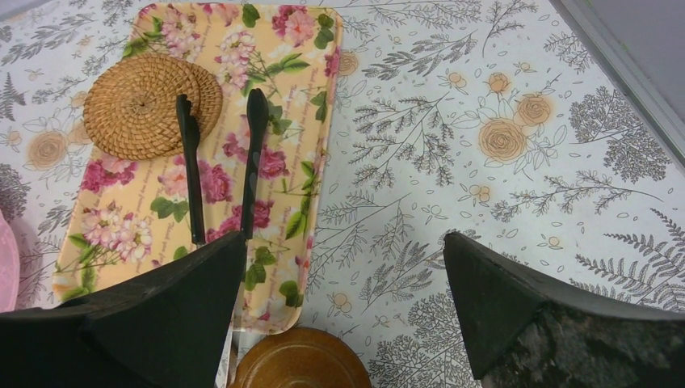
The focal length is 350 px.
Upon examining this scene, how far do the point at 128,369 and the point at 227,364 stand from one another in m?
0.23

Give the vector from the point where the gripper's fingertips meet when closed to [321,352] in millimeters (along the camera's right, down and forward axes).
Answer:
(-17, 95, 107)

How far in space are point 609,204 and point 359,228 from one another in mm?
202

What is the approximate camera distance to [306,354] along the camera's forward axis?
0.26m

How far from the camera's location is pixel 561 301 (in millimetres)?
75

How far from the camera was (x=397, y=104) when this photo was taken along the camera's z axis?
31.6 centimetres

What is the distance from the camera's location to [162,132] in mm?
309

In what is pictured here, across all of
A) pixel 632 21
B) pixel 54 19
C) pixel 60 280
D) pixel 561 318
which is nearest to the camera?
pixel 561 318

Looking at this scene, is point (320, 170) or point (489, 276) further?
point (320, 170)

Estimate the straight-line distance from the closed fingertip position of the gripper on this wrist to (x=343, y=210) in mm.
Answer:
146

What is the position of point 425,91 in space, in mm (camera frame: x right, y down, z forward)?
(72, -96, 317)

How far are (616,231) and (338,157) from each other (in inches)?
9.07

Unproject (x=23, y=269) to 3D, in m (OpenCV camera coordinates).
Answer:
(-0.287, 0.064, 0.308)

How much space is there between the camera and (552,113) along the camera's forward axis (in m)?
0.30

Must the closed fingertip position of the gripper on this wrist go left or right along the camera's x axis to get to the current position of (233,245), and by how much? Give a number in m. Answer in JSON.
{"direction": "left", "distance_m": 0.043}

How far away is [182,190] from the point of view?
1.010ft

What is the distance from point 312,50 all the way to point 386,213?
174 millimetres

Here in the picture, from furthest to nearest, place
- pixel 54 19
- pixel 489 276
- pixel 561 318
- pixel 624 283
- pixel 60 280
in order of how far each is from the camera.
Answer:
pixel 54 19, pixel 60 280, pixel 624 283, pixel 489 276, pixel 561 318

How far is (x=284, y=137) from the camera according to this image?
0.31 m

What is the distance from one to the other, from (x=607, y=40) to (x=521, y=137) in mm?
131

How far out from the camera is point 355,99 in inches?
12.65

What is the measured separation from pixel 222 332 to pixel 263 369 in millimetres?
159

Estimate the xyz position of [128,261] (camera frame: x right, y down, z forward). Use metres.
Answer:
(-0.186, 0.054, 0.297)

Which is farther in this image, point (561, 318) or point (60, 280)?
point (60, 280)

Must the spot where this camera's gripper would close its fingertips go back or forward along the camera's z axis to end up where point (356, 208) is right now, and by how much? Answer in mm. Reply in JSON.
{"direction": "forward", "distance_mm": 146}

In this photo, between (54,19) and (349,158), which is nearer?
(349,158)

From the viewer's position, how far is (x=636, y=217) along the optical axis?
10.72 inches
